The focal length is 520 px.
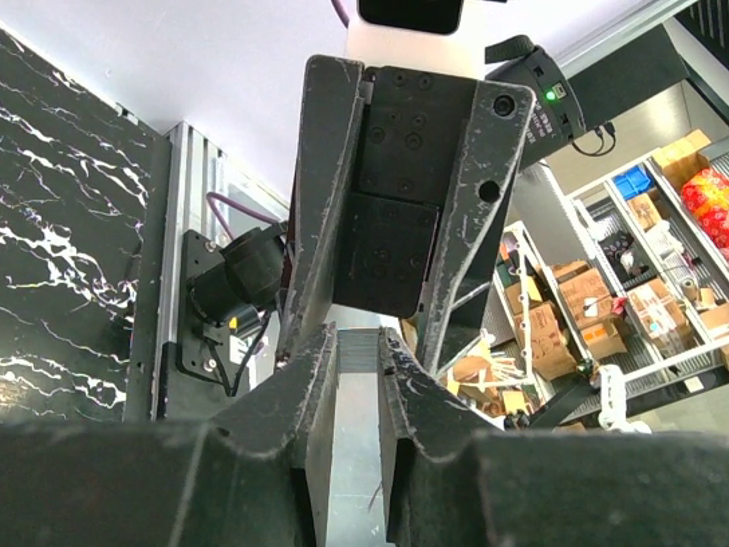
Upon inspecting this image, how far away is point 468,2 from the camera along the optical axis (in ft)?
0.658

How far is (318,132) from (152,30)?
593mm

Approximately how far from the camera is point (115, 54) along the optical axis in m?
0.671

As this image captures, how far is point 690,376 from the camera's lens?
3189 mm

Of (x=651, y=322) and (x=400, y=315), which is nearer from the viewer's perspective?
(x=400, y=315)

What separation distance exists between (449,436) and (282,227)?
50.0 centimetres

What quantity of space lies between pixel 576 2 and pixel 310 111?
705 mm

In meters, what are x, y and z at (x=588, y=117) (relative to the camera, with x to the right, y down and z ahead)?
(0.392, -0.273, 0.907)

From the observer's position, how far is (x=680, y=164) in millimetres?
3466

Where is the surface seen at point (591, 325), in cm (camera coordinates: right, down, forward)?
(148.2, 33.7, 341.0)

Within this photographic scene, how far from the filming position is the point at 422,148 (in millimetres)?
206

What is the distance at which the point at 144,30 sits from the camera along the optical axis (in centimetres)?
65.6

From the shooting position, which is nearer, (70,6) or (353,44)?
(353,44)

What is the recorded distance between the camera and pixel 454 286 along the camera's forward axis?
0.167 m

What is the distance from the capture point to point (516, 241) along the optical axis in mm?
3595

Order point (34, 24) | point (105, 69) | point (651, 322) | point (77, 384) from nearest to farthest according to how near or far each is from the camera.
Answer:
1. point (77, 384)
2. point (34, 24)
3. point (105, 69)
4. point (651, 322)

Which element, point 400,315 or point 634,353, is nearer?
point 400,315

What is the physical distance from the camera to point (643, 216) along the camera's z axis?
3.460 meters

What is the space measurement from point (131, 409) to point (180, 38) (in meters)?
0.477

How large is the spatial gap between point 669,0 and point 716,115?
349.4cm

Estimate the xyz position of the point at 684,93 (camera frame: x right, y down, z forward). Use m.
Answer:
(2.282, -1.287, 3.695)

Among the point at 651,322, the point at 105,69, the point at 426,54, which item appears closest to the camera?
the point at 426,54

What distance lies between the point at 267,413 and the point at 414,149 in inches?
5.78
